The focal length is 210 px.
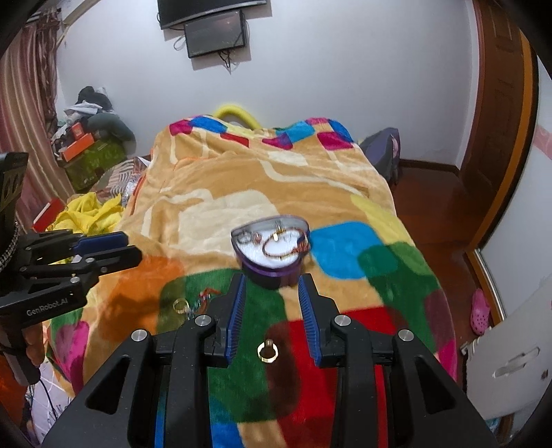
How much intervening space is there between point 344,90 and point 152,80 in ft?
4.637

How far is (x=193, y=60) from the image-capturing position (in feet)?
3.495

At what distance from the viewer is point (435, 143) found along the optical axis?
4.363 ft

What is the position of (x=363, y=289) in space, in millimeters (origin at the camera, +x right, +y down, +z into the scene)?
(104, 68, 213)

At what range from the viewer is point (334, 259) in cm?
25.4

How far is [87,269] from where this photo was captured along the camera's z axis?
108 millimetres

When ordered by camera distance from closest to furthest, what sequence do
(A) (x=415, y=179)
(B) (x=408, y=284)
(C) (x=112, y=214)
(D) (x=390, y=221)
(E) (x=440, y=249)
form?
1. (B) (x=408, y=284)
2. (D) (x=390, y=221)
3. (C) (x=112, y=214)
4. (E) (x=440, y=249)
5. (A) (x=415, y=179)

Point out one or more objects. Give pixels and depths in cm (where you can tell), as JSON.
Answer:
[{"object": "gold ring", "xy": [180, 305]}, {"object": "purple heart-shaped jewelry box", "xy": [271, 250], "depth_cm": 25.9}]

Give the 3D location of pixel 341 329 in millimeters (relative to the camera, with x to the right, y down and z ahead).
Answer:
(27, 38, 71)

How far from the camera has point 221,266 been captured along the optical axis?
26.8 centimetres

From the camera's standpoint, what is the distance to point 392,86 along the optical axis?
1088 mm

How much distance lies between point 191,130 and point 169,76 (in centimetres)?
102.6

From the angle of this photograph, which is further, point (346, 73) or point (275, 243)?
point (346, 73)

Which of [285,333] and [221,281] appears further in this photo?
[221,281]

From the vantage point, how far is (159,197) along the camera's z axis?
15.72 inches

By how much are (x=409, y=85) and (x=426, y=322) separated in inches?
66.10

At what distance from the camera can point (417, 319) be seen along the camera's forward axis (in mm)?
179

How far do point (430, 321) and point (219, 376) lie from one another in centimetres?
23.4
